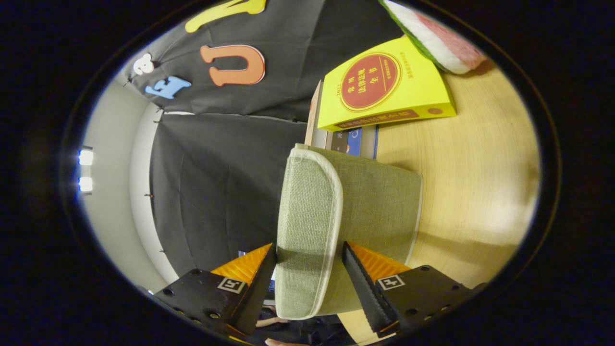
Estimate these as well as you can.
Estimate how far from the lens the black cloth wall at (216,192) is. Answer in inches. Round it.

36

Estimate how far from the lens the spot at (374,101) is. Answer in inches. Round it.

8

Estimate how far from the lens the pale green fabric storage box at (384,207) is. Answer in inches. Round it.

6

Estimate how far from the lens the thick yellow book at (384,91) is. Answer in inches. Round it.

7

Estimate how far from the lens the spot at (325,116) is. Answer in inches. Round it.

12

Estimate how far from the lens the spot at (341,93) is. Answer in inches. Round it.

11

